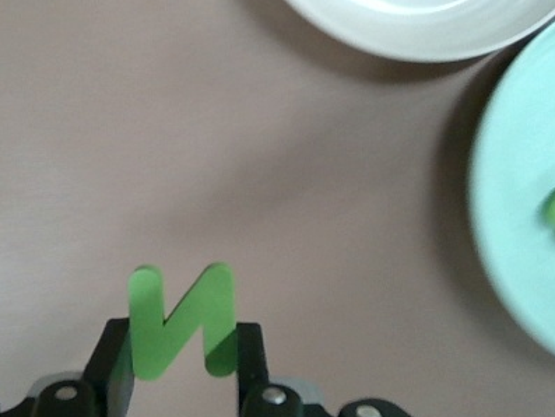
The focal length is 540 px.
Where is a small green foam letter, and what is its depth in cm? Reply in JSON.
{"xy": [204, 307], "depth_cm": 15.1}
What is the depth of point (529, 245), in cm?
28.7
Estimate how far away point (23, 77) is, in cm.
27.3
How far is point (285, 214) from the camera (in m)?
0.285
